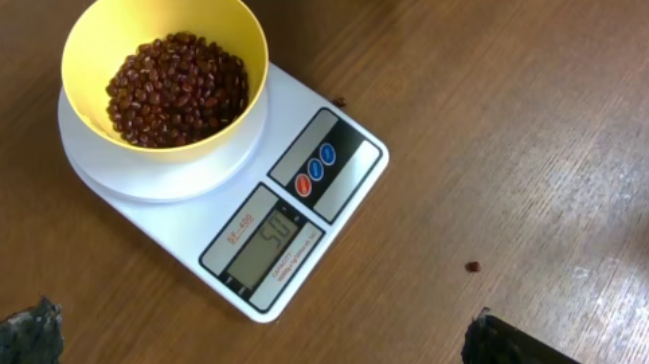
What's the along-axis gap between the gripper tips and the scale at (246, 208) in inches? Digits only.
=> 7.2
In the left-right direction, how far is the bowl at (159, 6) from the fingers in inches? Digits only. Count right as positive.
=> -2.9
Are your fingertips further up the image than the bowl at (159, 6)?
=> no
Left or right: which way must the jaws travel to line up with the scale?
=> left
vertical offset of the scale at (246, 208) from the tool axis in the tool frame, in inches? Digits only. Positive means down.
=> 2.8
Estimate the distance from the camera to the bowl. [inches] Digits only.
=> 11.3
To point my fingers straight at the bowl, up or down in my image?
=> up
